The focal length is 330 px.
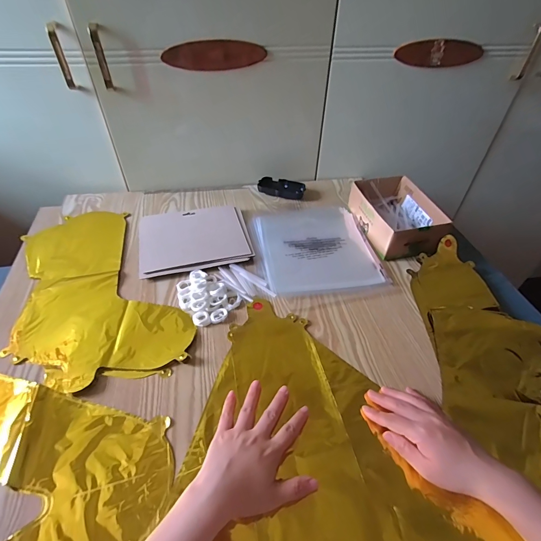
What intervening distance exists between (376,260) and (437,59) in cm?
46.7

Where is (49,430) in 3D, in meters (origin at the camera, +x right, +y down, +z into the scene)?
(-0.266, 0.193, 0.392)

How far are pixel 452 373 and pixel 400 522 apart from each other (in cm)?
20.5

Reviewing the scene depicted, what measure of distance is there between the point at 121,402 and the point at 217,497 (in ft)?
0.633

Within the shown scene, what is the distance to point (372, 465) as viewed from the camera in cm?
37.9

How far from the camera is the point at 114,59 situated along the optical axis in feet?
1.936

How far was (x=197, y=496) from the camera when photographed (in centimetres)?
30.4

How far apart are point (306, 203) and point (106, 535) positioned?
0.667m

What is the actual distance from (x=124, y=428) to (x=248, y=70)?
66.3 cm

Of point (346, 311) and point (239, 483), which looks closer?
point (239, 483)

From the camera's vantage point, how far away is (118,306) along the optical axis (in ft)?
1.742

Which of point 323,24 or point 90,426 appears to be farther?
point 323,24

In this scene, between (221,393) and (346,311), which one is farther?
(346,311)

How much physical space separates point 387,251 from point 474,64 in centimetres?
49.2

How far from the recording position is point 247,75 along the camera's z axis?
2.176 ft

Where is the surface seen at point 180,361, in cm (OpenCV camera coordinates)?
(-12.7, 12.8, 45.8)

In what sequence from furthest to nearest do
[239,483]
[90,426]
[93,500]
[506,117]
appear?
1. [506,117]
2. [90,426]
3. [93,500]
4. [239,483]

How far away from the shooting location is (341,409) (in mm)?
421

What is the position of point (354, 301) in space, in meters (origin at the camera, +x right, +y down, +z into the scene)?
(0.143, 0.052, 0.557)

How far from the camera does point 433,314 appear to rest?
532mm

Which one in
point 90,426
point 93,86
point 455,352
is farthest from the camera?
point 93,86

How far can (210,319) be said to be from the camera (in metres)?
0.511

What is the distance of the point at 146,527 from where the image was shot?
33.5cm
